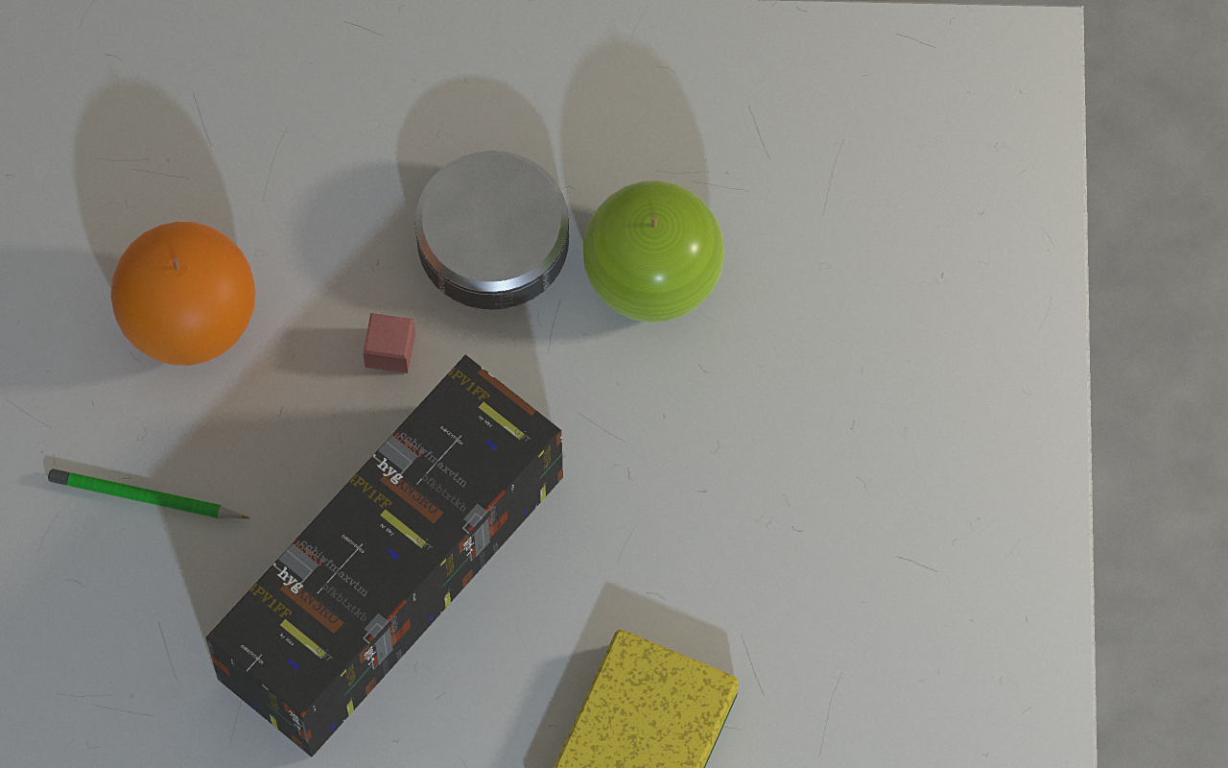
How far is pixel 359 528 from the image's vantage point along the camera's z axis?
2253 millimetres

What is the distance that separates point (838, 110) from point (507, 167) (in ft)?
0.647

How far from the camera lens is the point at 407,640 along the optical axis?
2.292 meters

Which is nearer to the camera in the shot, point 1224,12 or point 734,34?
point 734,34

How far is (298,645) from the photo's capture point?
222.9 cm

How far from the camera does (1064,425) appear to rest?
2355 millimetres

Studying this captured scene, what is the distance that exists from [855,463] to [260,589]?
341mm

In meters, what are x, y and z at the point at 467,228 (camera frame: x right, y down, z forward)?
(-0.081, -0.086, 2.360)

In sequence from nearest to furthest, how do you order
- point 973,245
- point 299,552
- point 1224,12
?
point 299,552
point 973,245
point 1224,12

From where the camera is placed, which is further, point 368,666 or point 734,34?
point 734,34

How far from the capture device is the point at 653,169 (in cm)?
241.1

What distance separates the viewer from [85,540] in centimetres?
233.0

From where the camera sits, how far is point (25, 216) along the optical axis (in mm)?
2400

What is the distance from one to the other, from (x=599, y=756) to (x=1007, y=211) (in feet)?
1.307

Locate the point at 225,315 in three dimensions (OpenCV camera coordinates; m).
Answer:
(-0.211, -0.037, 2.317)

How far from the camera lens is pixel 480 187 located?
7.770 feet

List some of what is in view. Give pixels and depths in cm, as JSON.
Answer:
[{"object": "block", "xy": [389, 343], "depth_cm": 234.6}, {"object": "box", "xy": [387, 555], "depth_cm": 224.8}]

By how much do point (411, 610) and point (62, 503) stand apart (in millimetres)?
217
